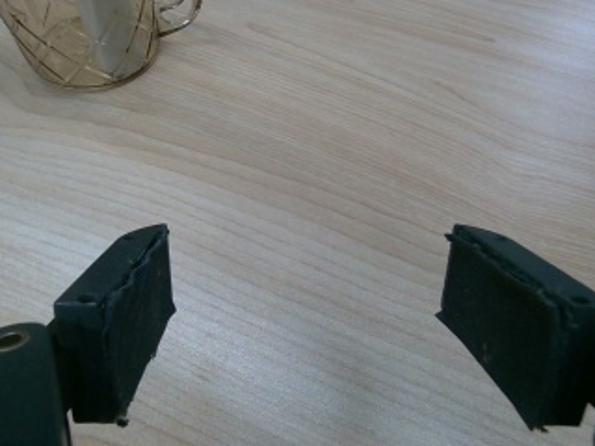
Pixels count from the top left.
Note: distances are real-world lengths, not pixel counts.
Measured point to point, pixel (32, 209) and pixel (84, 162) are 3.0 cm apart.
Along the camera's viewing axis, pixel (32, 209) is 16.4 cm out.
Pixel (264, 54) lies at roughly 23.0 cm from the camera.
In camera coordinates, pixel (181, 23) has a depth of 22.9 cm.
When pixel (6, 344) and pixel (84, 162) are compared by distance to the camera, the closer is pixel (6, 344).
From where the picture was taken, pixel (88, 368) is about 6.4 cm away.
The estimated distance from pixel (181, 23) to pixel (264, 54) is 5.2 cm.
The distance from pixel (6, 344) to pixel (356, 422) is 10.9 cm.
